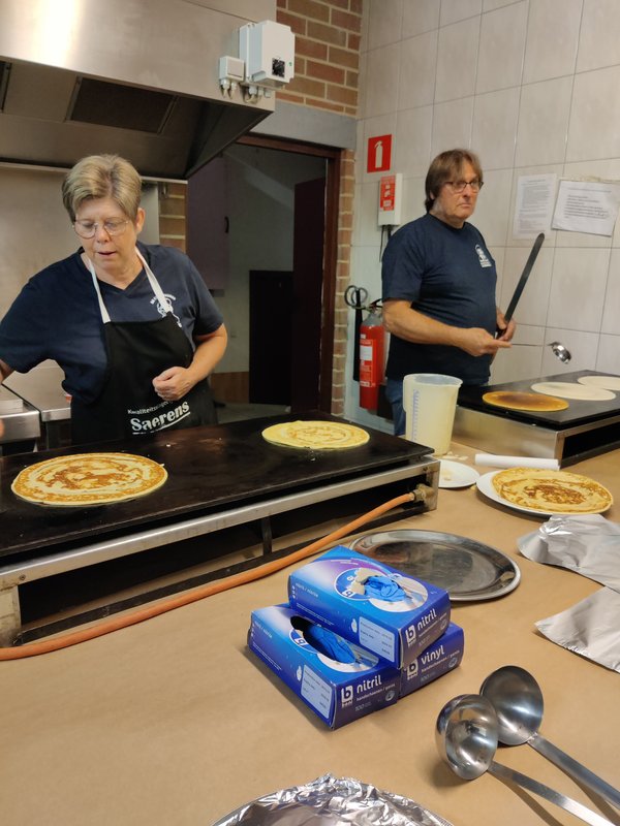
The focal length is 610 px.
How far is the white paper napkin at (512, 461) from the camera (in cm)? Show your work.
Opposite edges: (474, 459), (559, 466)
True size ≈ 20.9 cm
Size in the image = √((559 − 474)² + (466 − 459)²) = 85 px
Distance from the camera = focal length × true size / size in the image = 610 × 20.9 / 85 = 150.0 cm
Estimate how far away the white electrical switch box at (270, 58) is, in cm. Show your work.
Opposite edges: (265, 20), (265, 86)
True size ≈ 18.3 cm
Size in the image = 86 − 20 = 66 px
Distance from the camera = focal length × true size / size in the image = 610 × 18.3 / 66 = 169.1 cm
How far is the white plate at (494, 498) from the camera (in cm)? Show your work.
Opposite edges: (485, 472), (542, 517)
True size ≈ 15.6 cm
Size in the image = √((542 − 485)² + (517 − 472)²) = 73 px
Distance from the camera = focal length × true size / size in the image = 610 × 15.6 / 73 = 130.4 cm
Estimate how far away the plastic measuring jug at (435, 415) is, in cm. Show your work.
Opposite edges: (436, 374), (436, 456)
True size ≈ 20.4 cm
Size in the image = 456 − 374 = 82 px
Distance from the camera = focal length × true size / size in the image = 610 × 20.4 / 82 = 151.8 cm
